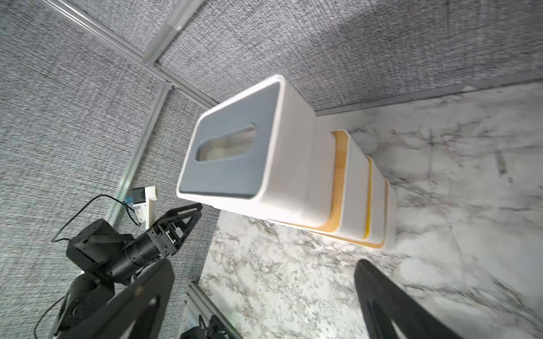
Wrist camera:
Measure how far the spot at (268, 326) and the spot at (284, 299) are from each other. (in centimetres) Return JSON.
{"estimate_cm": 8.7}

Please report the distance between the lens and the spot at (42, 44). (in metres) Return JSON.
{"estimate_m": 0.557}

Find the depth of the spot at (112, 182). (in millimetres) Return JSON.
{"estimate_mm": 667}

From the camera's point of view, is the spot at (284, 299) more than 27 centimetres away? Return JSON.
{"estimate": true}

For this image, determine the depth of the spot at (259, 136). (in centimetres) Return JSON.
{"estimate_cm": 17.8}

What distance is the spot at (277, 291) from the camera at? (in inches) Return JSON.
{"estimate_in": 21.7}

